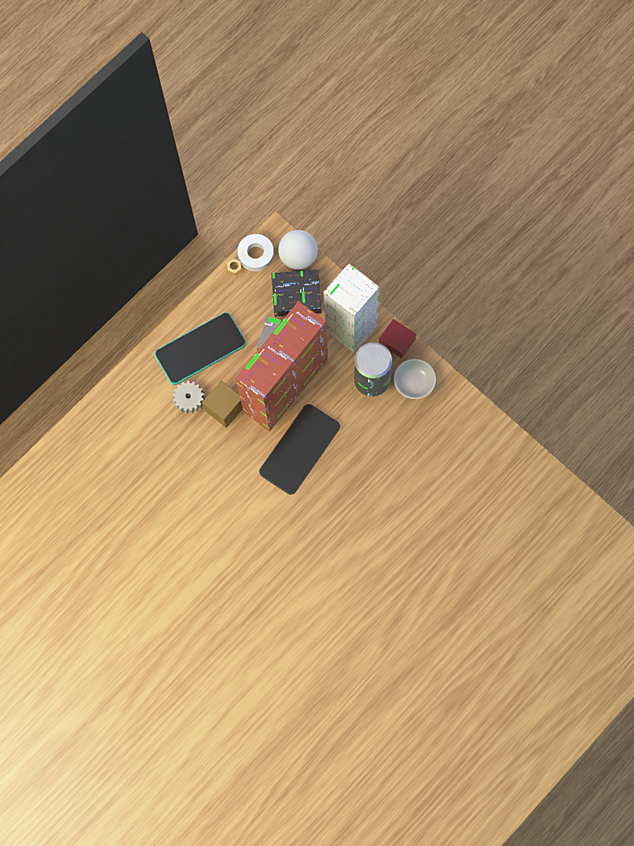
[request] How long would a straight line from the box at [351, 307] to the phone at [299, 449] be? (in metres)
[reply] Straight line: 0.29 m.
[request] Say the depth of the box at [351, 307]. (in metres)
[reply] About 2.47 m from the camera.
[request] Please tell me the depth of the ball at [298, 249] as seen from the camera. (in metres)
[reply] Roughly 2.64 m from the viewpoint.
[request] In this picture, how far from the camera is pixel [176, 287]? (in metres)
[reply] Somewhere near 3.38 m.
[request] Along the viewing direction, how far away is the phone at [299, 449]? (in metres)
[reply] About 2.61 m from the camera.
